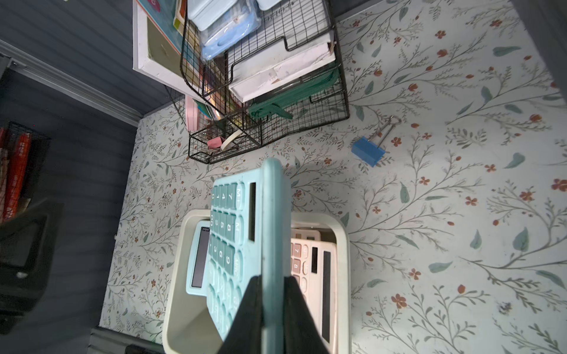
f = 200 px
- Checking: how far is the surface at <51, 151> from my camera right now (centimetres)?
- 62.9 centimetres.
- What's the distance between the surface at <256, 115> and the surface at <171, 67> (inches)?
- It comes to 6.7 inches.
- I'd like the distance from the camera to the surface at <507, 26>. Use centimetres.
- 33.3 centimetres or so.
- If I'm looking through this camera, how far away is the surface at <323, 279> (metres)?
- It's 0.273 metres away.
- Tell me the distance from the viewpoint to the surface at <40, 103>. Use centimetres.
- 62.7 centimetres from the camera.
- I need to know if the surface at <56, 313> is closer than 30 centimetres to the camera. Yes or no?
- no
